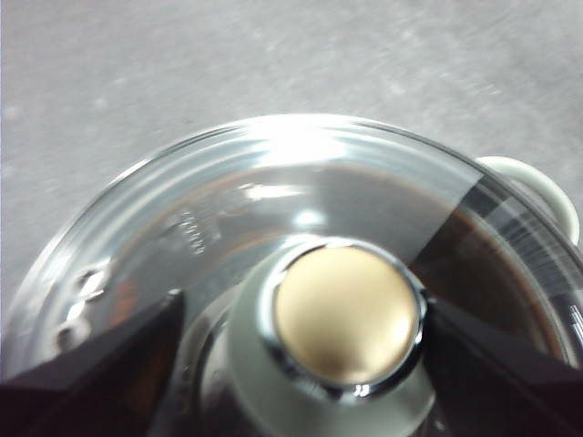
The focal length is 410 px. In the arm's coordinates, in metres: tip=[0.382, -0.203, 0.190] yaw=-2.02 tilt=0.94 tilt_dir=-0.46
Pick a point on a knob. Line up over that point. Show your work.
Knob: at (346, 315)
Where the gripper would land: (298, 302)
Gap right in the image ≈ 0.013 m
Gap up in the image ≈ -0.011 m
Image right, in the arm's axes = (cos(yaw), sin(yaw)) = (cos(-2.02), sin(-2.02)) = (-0.434, -0.901)
Image up, in the arm's axes = (-sin(yaw), cos(yaw)) = (0.901, -0.434)
Move = gap right × image right + gap up × image up = 0.013 × (-0.434, -0.901) + (-0.011) × (0.901, -0.434) = (-0.016, -0.007) m
Goal = tip + move = (0.382, -0.203) + (-0.016, -0.007) = (0.366, -0.210) m
Length of the move = √((-0.016)² + (-0.007)²) = 0.017 m
Already lined up (within 0.02 m)? 0.017 < 0.02, so yes
